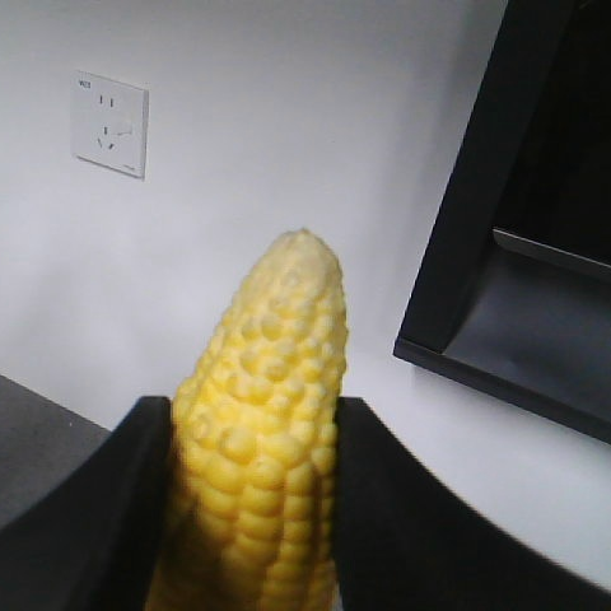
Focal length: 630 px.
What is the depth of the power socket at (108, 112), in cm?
63.7
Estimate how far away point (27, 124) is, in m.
0.691
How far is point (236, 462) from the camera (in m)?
0.095
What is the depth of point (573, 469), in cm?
55.3
